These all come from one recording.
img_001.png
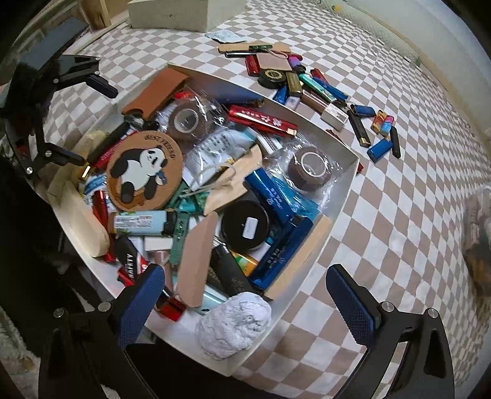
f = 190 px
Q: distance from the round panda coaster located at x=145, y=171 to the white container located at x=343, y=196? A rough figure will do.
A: Close to 8 inches.
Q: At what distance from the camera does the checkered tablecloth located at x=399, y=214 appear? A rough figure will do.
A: 9 inches from the camera.
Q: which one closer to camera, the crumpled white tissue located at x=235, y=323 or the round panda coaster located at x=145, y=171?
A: Should be the crumpled white tissue.
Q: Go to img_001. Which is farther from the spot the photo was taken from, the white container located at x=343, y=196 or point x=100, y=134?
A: Point x=100, y=134 lies farther out.
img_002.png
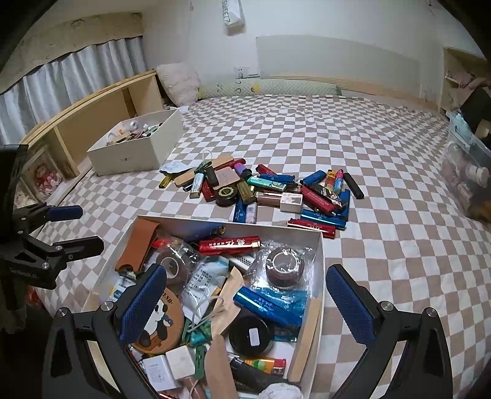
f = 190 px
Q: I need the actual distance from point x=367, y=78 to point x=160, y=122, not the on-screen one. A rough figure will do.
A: About 49 inches.
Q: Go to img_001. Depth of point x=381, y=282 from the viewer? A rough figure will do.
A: That's 8 inches.
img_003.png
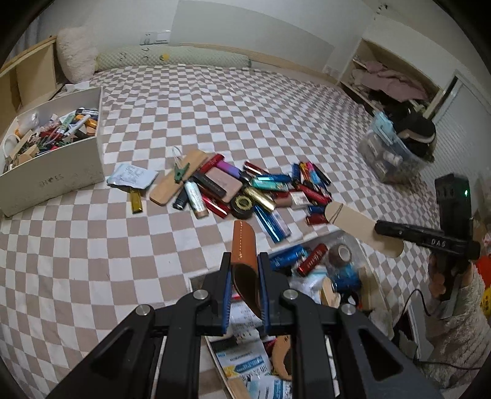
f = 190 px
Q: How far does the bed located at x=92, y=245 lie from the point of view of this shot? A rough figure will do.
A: It's roughly 9 inches from the lens.
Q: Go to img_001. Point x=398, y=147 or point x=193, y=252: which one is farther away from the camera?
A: I think point x=398, y=147.
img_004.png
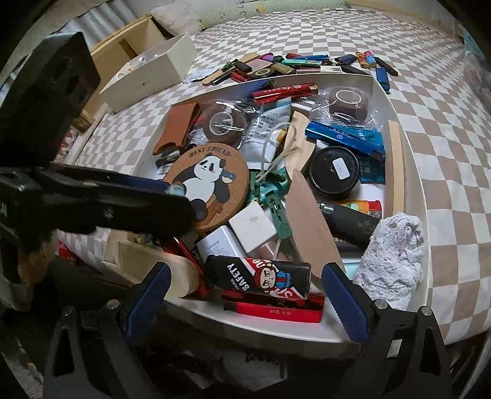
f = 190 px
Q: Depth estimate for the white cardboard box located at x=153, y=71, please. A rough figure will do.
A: Around 15 inches.
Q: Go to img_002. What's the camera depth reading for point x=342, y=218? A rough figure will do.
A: The depth is 12 inches.
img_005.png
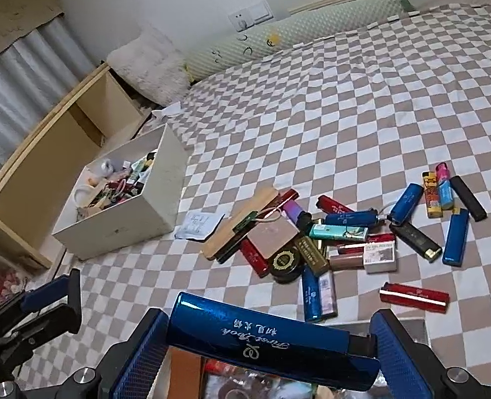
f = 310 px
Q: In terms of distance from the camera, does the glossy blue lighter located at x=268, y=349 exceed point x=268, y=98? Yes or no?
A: No.
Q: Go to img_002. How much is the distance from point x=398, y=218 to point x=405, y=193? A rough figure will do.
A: 4 inches
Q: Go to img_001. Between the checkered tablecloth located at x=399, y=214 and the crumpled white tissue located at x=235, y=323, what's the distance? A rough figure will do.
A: Roughly 11 inches in a straight line.
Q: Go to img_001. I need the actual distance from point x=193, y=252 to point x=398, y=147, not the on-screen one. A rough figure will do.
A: About 16 inches, straight-line.
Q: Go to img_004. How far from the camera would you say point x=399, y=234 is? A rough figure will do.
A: Point x=399, y=234 sits about 3 inches away.
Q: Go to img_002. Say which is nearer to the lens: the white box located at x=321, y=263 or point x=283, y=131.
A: The white box located at x=321, y=263 is in front.
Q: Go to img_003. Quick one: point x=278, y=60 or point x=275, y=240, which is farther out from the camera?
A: Probably point x=278, y=60.
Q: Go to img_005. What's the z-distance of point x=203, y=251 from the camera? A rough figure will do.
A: About 21 inches.
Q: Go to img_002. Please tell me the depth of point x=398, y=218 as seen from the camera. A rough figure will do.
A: It's roughly 11 inches from the lens.
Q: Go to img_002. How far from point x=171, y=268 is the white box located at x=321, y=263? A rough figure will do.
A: Approximately 7 inches.
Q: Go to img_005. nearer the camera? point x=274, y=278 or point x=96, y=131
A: Point x=274, y=278 is nearer.
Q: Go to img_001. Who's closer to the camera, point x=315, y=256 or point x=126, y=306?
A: Point x=126, y=306 is nearer.
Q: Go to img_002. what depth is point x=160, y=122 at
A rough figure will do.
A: Its depth is about 26 inches.
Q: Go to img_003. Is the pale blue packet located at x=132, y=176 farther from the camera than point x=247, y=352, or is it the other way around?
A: The pale blue packet located at x=132, y=176 sits farther back.
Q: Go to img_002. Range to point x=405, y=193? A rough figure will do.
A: 13 inches or so.
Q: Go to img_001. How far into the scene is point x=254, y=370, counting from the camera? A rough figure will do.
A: Approximately 6 inches.
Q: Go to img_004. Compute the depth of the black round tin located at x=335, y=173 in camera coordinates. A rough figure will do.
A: Approximately 6 inches.
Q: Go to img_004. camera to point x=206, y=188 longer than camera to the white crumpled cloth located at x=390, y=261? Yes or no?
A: Yes.
